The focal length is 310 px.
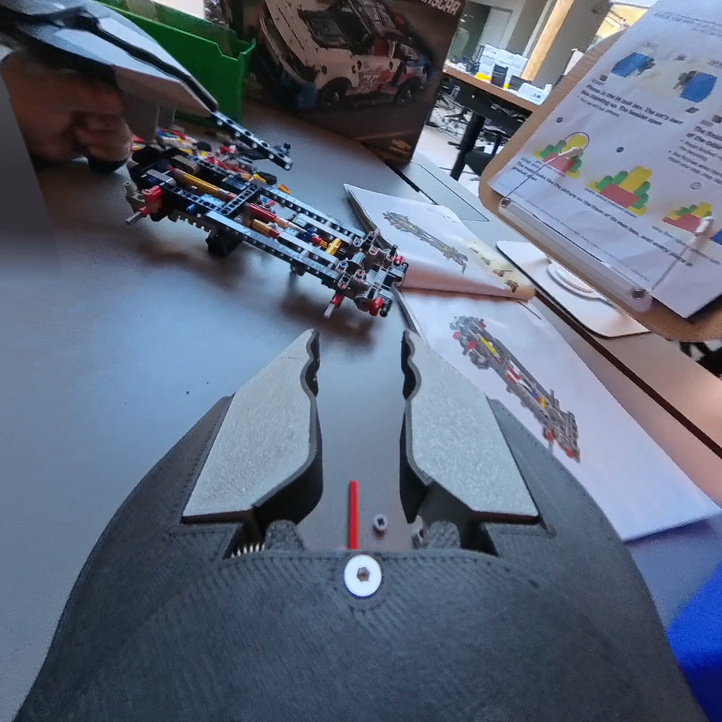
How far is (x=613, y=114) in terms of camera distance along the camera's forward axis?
14.21 inches

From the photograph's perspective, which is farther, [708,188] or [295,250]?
[708,188]

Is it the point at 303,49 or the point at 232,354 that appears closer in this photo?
the point at 232,354

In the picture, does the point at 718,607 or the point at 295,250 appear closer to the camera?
the point at 718,607

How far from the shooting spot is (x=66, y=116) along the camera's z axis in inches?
10.64

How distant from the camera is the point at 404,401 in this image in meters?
0.234

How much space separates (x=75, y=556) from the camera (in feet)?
0.422

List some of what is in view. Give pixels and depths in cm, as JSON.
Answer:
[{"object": "chassis", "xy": [272, 230], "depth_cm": 26.7}, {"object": "car-picture box", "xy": [343, 66], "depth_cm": 61.7}, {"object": "red axle", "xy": [353, 513], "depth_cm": 16.6}, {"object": "green bin", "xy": [200, 50], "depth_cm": 42.9}]

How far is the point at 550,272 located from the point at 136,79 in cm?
52.8

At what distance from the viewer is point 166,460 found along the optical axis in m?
0.073

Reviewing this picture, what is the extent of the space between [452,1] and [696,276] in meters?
0.609

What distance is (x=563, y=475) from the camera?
0.231 feet

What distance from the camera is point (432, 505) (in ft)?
0.227

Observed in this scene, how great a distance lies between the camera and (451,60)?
4.781 m

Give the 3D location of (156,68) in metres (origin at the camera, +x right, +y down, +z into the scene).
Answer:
(-0.163, -0.234, 0.250)

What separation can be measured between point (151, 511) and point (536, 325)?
0.387 metres

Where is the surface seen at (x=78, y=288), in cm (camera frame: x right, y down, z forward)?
(-20.2, -5.1, 22.1)
